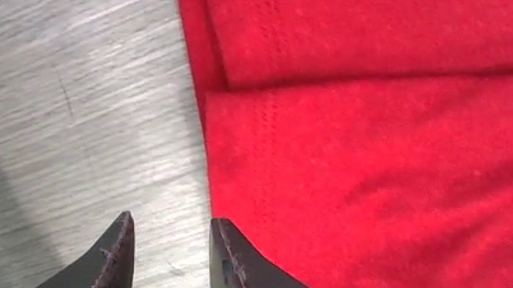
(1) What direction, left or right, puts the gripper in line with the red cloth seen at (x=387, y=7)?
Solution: Right.
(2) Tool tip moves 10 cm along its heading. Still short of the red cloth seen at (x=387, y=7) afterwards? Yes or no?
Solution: No.
